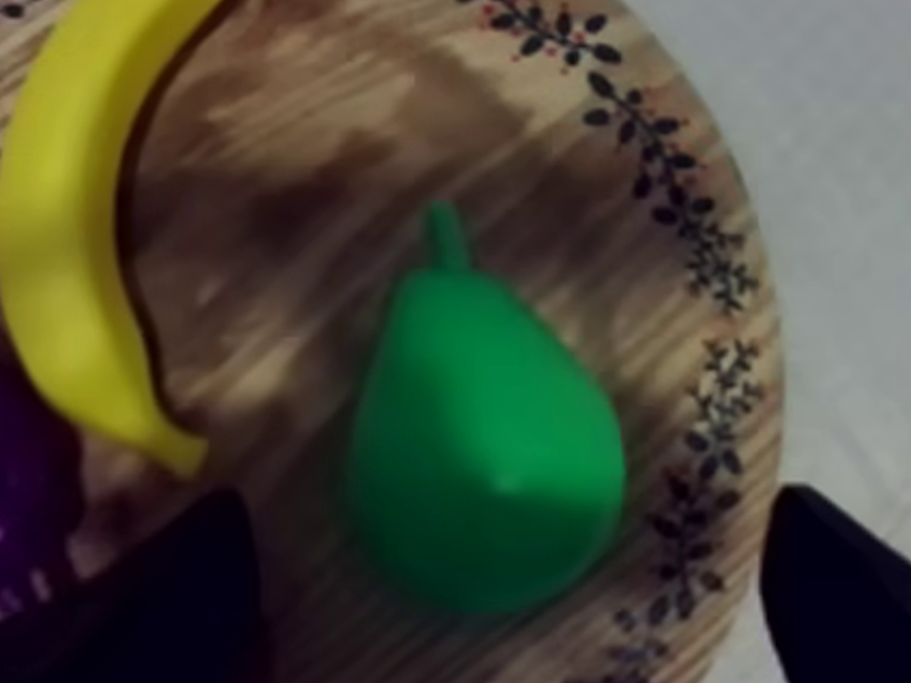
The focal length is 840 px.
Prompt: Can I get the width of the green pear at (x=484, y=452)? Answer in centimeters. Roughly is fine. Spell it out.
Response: Six centimetres.

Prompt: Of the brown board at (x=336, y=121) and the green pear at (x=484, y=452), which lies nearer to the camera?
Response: The green pear.

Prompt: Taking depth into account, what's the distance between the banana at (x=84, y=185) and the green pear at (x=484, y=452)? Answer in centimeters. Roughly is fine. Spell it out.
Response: Eleven centimetres.

